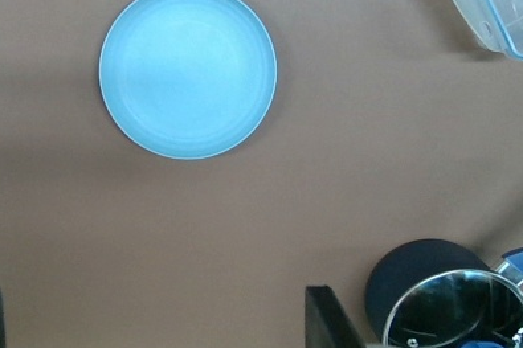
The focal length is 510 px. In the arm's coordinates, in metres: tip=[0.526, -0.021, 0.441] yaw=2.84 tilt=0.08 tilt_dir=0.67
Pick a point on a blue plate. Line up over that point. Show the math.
Blue plate: pixel (188, 69)
Where the gripper would land: (194, 89)
Offset right in the picture ≈ -0.006 m
Offset up in the picture ≈ 0.024 m
Picture right, in the arm's axes = (cos(yaw), sin(yaw)) = (cos(2.84), sin(2.84)) = (-0.955, 0.297)
Picture up, in the arm's axes = (-sin(yaw), cos(yaw)) = (-0.297, -0.955)
Move = offset right × picture right + offset up × picture up = -0.006 × (-0.955, 0.297) + 0.024 × (-0.297, -0.955) = (-0.001, -0.025) m
Goal = tip + move = (0.526, -0.021) + (-0.001, -0.025) = (0.525, -0.046) m
Distance to move = √((-0.001)² + (-0.025)²) = 0.025 m
Lined up before moving (within 0.02 m)? 0.025 ≥ 0.02, so no
